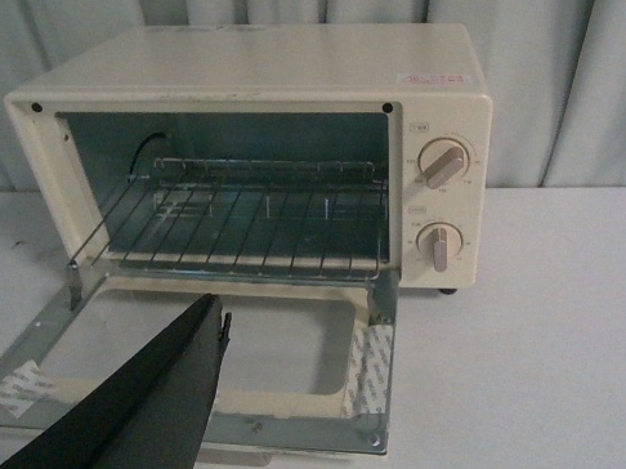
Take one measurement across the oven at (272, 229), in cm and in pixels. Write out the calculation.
Real size ≈ 35.1 cm
Edge pixels: (49, 208), (477, 250)
Size in the image = √((477 − 49)² + (250 − 208)²) = 430 px
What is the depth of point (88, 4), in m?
0.516
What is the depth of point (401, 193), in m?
0.397
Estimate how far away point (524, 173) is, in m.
0.622
